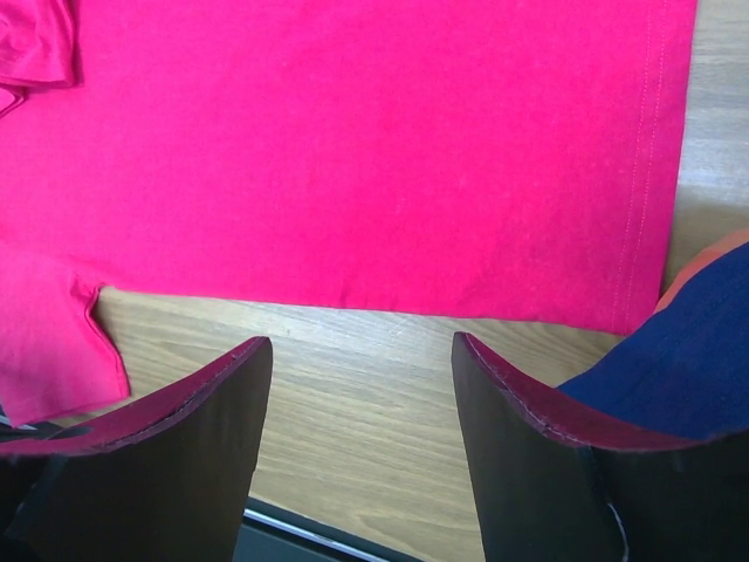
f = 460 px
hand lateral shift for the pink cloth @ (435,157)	Right: 43 millimeters.
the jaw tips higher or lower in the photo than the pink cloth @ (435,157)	Lower.
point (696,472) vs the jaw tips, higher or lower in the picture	Lower.
